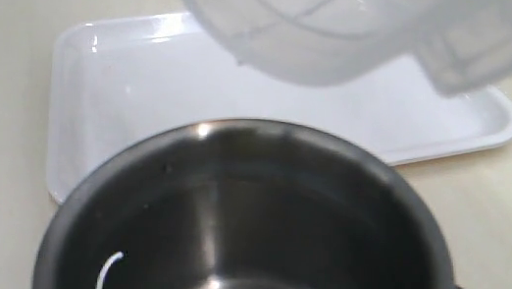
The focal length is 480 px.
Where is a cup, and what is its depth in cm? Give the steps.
Position in the image: (56, 263)
Edge pixels: (33, 279), (453, 279)
Size in the image = 453 - 33 = 420 px
True size ≈ 7.1 cm
Distance = focal length · true size / size in the image = 480 · 7.1 / 420 = 8.1 cm
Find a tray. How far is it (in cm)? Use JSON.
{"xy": [134, 77], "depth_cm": 32.7}
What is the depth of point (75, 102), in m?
0.304
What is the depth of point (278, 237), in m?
0.119
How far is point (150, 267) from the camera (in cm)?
11.5
